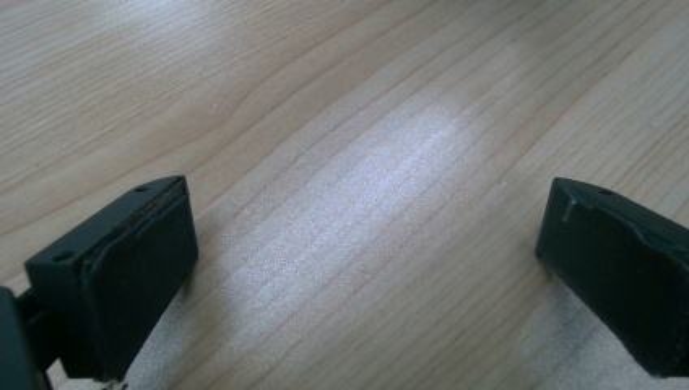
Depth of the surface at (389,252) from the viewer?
10 centimetres.

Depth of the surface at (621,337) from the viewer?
7 centimetres.

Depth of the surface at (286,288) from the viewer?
9 centimetres.

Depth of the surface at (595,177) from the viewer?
11 centimetres.

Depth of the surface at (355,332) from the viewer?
9 centimetres.

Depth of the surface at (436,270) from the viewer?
10 centimetres.

